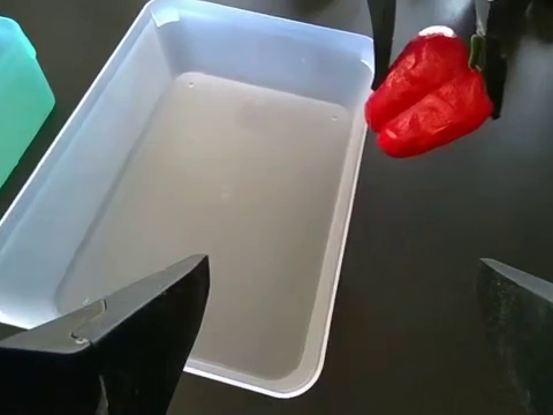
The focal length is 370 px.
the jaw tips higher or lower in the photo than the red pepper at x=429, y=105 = lower
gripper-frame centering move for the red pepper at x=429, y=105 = right 6.4 centimetres; up 4.0 centimetres
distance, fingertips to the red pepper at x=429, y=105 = 14.6 centimetres
